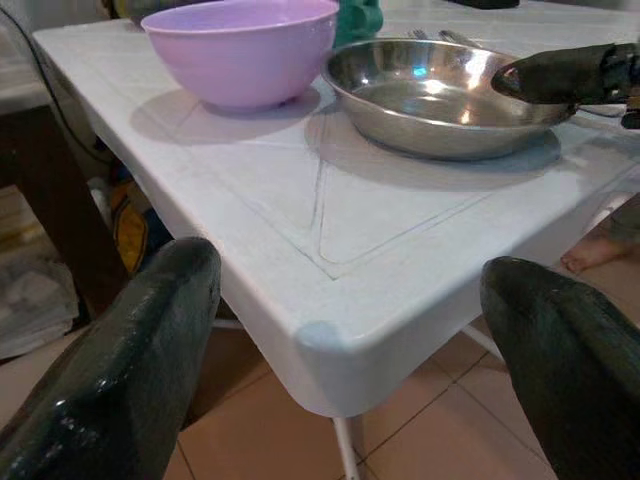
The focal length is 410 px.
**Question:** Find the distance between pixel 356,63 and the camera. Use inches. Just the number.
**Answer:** 12

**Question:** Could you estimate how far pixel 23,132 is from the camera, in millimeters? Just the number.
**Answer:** 407

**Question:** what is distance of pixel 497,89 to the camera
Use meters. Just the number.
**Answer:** 0.28

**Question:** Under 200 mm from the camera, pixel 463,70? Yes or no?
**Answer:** No

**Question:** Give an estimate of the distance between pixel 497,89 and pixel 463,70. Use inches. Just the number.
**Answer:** 2

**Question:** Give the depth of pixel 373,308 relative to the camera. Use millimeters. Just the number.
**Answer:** 161

